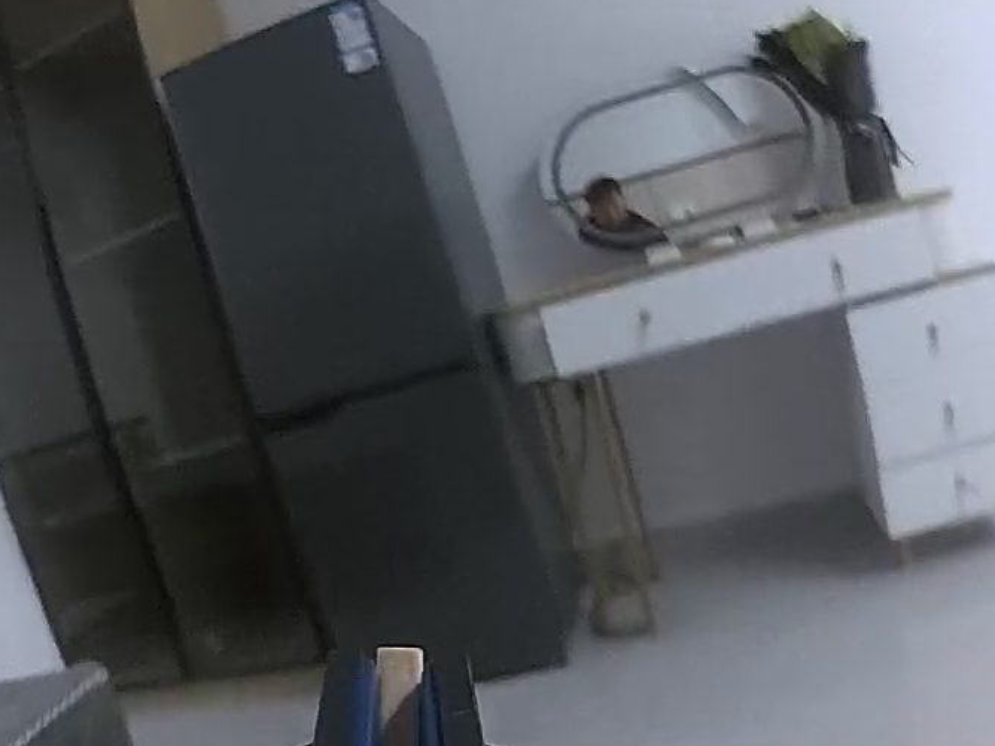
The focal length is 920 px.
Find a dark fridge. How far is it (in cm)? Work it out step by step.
Pixel: (329, 185)
Opposite edges: (245, 388), (487, 320)
Size in the image = sqrt((487 - 245)**2 + (388 - 320)**2) = 251 px
True size ~ 50.4 cm
Depth = focal length * true size / size in the image = 920 * 50.4 / 251 = 184.7 cm
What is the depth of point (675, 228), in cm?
196.9
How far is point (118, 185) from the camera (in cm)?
192.1
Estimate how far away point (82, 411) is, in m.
2.07
